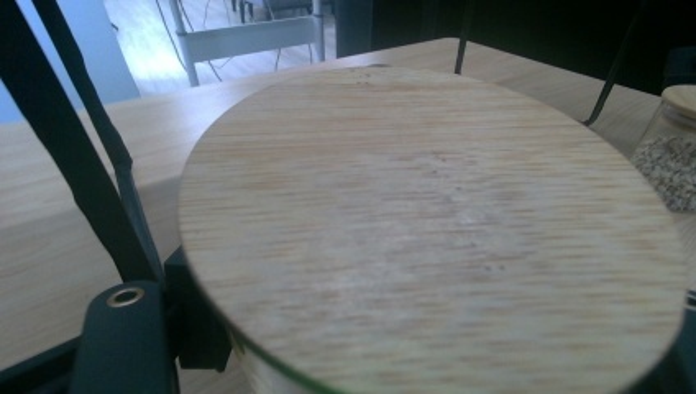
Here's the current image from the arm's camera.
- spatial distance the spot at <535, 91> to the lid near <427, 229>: 0.527 metres.
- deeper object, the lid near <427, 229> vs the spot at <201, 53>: The spot at <201, 53>.
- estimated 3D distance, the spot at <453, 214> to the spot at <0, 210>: 0.380 metres.
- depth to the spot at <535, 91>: 0.500 metres.
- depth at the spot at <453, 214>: 0.066 metres.
